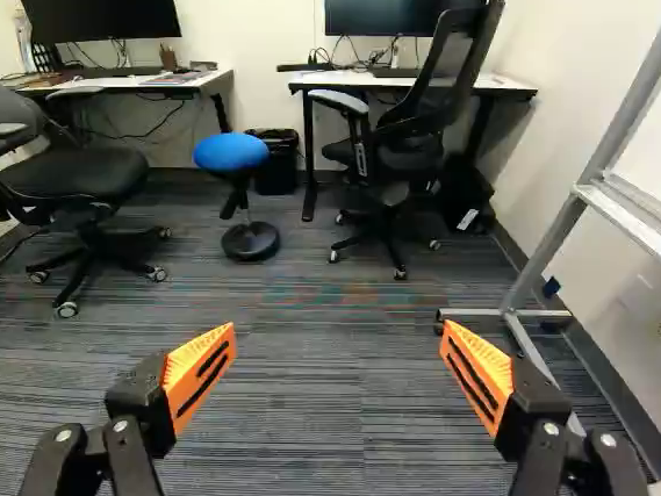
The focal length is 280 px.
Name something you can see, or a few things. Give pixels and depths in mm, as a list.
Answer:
- screen (95,6): 1505 mm
- blue stool (231,153): 1196 mm
- chair (66,175): 1094 mm

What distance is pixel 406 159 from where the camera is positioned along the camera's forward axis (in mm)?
1203

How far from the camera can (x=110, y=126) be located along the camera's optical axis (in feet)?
6.836

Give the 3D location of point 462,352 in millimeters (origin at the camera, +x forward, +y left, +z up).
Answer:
(148, -73, -58)

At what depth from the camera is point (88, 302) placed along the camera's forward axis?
4.219ft

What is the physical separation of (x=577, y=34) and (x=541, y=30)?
292mm

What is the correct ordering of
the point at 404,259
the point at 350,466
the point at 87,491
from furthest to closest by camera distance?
the point at 404,259 → the point at 350,466 → the point at 87,491

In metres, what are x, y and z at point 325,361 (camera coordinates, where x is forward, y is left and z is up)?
(1.058, 0.019, -0.446)

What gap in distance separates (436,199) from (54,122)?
218.6 cm

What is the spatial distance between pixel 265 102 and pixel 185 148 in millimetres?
726

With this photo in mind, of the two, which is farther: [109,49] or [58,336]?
[109,49]

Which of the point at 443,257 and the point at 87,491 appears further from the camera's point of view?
the point at 443,257

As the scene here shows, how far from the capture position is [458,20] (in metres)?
0.865

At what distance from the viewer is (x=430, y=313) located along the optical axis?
1.252m

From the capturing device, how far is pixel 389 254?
1.585 metres

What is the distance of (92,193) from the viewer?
1.048m

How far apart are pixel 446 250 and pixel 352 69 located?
123.4 centimetres

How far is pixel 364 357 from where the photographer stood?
1075 millimetres
